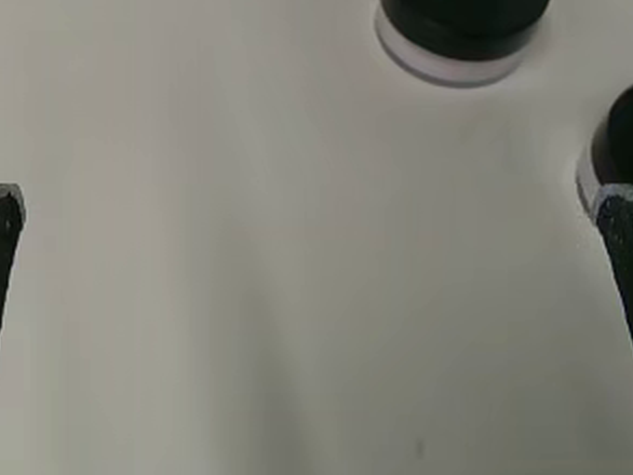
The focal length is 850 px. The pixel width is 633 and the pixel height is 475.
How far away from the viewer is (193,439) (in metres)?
0.216

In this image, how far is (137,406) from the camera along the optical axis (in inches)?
8.57

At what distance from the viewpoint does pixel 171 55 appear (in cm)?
27.5

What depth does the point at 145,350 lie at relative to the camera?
22.5 cm

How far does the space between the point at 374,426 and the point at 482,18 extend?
0.125 meters

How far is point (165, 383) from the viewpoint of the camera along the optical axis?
222 millimetres

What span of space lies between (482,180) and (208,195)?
0.083 m

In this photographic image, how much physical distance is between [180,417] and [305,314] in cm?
4.4

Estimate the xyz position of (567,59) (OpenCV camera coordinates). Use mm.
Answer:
(83, -60, 288)

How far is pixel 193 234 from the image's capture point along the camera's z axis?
0.243 meters

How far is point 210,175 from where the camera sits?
253 millimetres

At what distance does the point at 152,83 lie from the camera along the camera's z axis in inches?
10.59

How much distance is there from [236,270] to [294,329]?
0.077ft

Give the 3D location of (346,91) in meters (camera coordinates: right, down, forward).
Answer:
(0.009, -0.047, 0.274)

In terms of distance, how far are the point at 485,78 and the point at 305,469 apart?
0.437 ft

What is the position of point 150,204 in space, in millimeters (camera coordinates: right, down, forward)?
(-49, -10, 247)

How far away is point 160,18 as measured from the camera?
0.925 ft

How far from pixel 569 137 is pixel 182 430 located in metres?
0.148
